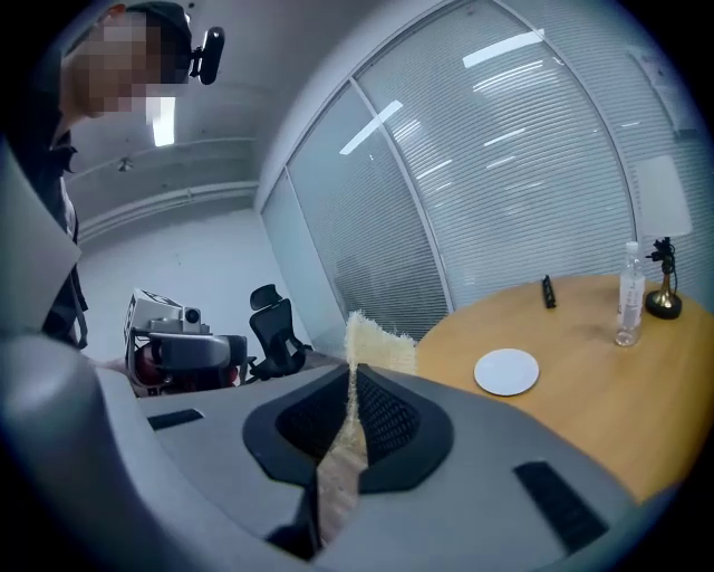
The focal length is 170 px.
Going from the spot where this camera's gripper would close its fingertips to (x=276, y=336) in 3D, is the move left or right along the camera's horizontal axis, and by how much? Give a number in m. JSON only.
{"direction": "left", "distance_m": 0.776}

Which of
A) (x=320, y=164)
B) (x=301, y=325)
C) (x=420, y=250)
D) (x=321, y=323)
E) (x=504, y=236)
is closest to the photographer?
(x=504, y=236)

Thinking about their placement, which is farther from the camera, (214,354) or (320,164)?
(320,164)

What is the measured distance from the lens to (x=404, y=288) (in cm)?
115.2

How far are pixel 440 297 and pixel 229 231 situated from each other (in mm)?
2797

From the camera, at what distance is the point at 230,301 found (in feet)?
6.633

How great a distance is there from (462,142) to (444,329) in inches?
34.96

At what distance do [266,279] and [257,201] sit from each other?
120.9cm

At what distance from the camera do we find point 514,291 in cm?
60.8

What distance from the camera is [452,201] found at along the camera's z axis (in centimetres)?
75.7

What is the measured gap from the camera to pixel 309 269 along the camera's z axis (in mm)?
1868

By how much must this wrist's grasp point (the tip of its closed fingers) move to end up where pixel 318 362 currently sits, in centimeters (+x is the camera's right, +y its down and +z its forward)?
(-55.1, 105.4, 211.3)

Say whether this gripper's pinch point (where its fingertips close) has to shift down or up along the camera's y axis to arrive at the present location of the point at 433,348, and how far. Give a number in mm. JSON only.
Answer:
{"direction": "down", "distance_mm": 167}

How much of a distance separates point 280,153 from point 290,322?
6.002 ft

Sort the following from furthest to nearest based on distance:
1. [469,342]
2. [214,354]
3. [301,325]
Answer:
1. [301,325]
2. [469,342]
3. [214,354]

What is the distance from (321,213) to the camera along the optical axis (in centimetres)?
142.6

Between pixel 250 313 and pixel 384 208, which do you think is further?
pixel 250 313

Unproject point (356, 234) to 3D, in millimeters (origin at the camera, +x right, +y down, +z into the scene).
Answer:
(-12, -384, 1260)

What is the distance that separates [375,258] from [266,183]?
6.067 feet

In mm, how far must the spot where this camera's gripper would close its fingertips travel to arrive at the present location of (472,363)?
453

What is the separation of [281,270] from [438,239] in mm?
2237

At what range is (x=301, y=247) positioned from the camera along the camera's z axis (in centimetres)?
181.6

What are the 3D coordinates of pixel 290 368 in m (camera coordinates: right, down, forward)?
(-0.642, 0.801, 1.447)

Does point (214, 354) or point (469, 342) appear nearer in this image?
point (214, 354)

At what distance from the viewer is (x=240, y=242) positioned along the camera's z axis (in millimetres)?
2177

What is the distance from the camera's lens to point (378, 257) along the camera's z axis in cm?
120.3

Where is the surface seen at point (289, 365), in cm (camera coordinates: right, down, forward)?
(-65.3, 78.0, 145.1)
